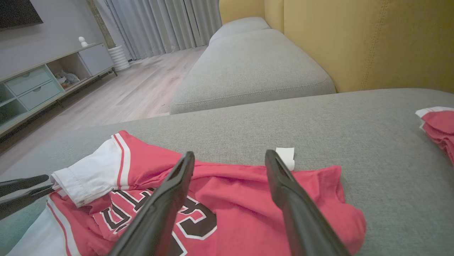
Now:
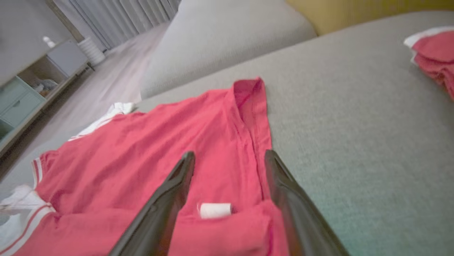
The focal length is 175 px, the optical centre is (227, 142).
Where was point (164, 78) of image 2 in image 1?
[197, 98]
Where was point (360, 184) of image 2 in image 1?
[379, 213]
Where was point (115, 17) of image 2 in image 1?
[148, 34]
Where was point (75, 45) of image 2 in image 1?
[105, 49]
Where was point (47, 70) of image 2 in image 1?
[74, 66]
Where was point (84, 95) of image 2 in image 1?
[102, 96]
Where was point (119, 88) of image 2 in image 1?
[138, 96]
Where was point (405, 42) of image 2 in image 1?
[417, 112]
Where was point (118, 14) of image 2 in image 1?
[151, 32]
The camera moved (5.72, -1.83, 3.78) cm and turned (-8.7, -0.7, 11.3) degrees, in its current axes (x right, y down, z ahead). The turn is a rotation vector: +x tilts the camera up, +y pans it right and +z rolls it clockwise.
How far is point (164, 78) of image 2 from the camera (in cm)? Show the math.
Match in image 1: (197, 98)
Lens distortion: small
Without the rotation = (197, 98) rotated by (8.7, 0.7, -11.3) degrees = (187, 76)
Disparity in x = 187 - 164 = 23 px
Pixels from centre = 187 - 227 = -40 px
Depth = (focal length * move right - pixels from centre * move ahead) / disparity = (175 * 5.72 - (-40) * 3.78) / 23 = (1001 - (-151.2)) / 23 = 1152.2 / 23 = 50.1 cm
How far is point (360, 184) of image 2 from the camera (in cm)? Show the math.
Match in image 1: (379, 213)
Lens distortion: too large to triangulate
Estimated depth ~ 13.2 cm
